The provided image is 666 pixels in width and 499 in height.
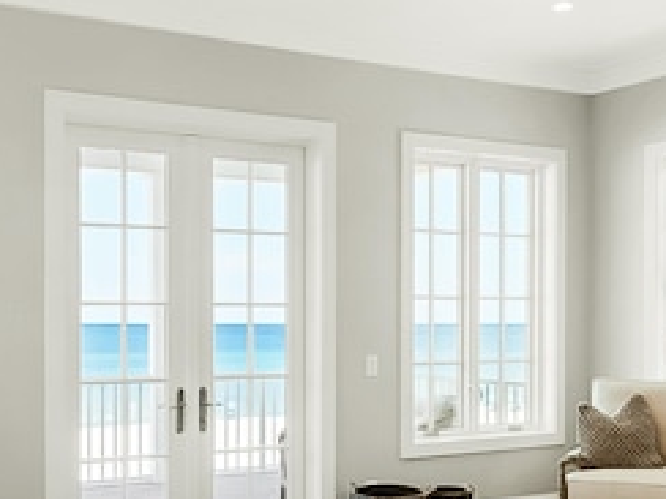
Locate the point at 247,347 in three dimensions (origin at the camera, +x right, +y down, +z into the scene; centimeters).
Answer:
(-45, 52, 518)

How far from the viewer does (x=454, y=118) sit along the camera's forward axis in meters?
5.81

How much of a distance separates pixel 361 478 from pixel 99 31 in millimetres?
2638

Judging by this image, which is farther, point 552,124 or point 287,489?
point 552,124

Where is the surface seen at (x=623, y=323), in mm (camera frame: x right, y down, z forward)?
(1777, 458, 6028)

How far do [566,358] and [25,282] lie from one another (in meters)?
3.31

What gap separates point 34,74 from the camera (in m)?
4.63

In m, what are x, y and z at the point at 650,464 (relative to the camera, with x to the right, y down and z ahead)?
(1.65, 1.12, 5.01)

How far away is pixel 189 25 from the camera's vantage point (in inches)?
196

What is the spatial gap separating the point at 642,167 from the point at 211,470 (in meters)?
3.11

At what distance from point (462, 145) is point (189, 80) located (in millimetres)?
1684

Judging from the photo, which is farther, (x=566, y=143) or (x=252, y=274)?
(x=566, y=143)

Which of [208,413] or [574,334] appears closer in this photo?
[208,413]

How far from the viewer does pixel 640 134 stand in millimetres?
6021

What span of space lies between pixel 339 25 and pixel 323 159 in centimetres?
68

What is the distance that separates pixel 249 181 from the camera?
5.27 metres

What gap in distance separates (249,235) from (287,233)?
8.9 inches

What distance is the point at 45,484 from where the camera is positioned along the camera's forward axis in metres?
4.45

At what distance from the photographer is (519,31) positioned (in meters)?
5.45

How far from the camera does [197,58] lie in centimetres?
504

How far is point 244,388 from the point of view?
5.14 meters
